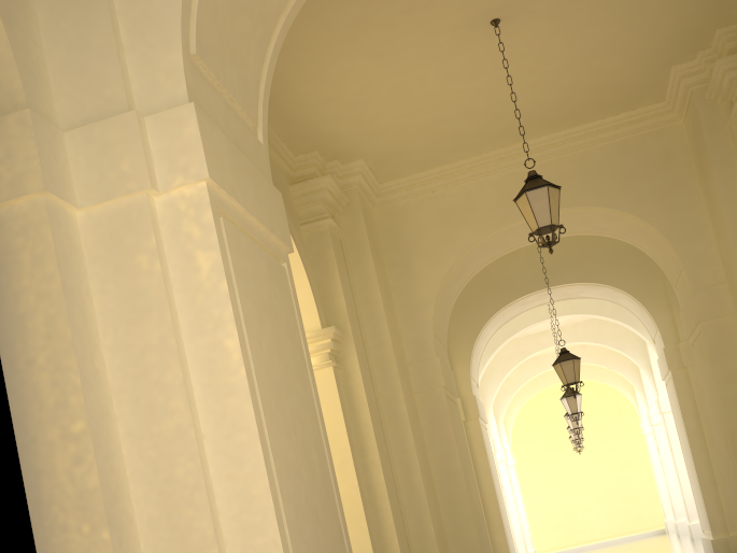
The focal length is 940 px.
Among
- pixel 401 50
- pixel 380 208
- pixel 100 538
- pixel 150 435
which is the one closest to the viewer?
pixel 100 538

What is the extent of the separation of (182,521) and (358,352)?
7328 mm

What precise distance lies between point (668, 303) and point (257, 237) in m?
12.9

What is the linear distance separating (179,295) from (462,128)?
8227 millimetres

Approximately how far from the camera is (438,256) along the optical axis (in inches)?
540

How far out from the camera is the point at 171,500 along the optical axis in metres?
4.74

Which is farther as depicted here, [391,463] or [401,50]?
[391,463]

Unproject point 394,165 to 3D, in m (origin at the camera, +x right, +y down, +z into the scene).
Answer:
(0.36, -1.48, 13.42)

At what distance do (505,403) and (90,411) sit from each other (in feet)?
86.7

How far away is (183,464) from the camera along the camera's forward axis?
4.76 m

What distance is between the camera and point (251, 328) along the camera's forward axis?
5.23 metres

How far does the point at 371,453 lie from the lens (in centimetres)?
1145

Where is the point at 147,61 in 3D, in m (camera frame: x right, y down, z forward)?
(-1.18, -1.12, 5.45)

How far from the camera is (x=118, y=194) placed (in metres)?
5.16

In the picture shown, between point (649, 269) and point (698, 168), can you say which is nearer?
point (698, 168)

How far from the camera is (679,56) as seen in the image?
12.1 metres

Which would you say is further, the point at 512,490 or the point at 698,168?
the point at 512,490

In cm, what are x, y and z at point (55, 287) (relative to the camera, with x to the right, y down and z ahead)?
(-155, 7, 481)

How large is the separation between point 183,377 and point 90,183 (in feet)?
3.78

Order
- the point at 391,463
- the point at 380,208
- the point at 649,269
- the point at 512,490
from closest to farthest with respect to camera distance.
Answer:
1. the point at 391,463
2. the point at 380,208
3. the point at 649,269
4. the point at 512,490

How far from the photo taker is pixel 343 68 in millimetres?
10709

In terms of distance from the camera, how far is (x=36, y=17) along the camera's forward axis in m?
5.52

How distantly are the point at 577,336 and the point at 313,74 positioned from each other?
17.4 m
